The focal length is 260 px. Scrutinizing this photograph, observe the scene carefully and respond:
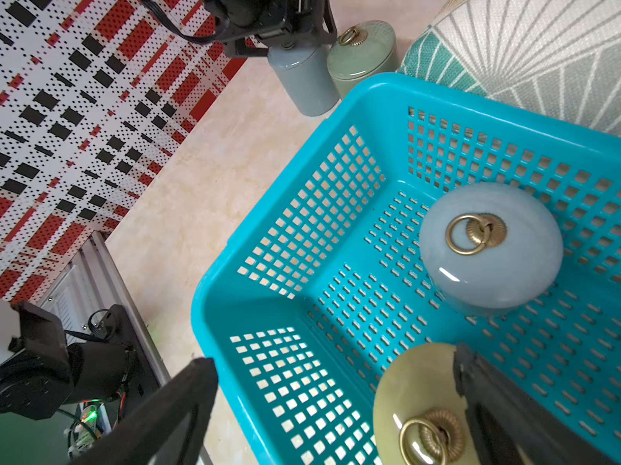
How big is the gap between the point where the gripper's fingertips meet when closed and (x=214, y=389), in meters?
0.045

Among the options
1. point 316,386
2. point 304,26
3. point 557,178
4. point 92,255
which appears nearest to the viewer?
point 557,178

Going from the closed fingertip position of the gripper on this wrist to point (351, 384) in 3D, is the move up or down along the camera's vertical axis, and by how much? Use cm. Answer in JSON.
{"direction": "down", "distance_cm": 8.1}

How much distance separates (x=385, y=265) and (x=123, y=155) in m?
0.550

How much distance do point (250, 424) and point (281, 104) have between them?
42.6cm

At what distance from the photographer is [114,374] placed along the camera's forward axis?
0.350 metres

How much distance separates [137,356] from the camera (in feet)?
1.224

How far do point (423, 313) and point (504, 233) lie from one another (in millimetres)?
114

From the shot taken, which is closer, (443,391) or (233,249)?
(443,391)

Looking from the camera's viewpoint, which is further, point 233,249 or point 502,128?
point 233,249

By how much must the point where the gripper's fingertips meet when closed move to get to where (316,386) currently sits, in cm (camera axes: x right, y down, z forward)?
(-0.3, 6.9, 12.2)

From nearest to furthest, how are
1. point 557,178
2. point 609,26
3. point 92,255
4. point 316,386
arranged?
point 609,26
point 557,178
point 316,386
point 92,255

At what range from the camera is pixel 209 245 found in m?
0.405

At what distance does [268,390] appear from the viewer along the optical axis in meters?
0.190

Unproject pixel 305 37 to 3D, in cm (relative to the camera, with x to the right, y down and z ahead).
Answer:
(-0.4, -19.0, 27.1)

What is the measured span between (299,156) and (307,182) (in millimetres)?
28

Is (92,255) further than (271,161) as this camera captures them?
Yes

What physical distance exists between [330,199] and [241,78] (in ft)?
1.380

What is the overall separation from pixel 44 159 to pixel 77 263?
0.611 ft

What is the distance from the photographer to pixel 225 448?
0.285m

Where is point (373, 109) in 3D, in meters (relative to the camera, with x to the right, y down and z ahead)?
(0.059, -0.106, 0.235)

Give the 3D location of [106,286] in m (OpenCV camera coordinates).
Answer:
(-0.343, 0.086, 0.475)

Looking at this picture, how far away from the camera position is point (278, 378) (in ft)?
0.677

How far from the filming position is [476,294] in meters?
0.150

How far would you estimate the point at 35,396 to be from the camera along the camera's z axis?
0.286 metres

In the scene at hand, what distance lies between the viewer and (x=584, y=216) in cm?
16.3

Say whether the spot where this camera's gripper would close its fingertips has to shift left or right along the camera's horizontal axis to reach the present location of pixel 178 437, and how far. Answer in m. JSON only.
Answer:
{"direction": "left", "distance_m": 0.050}
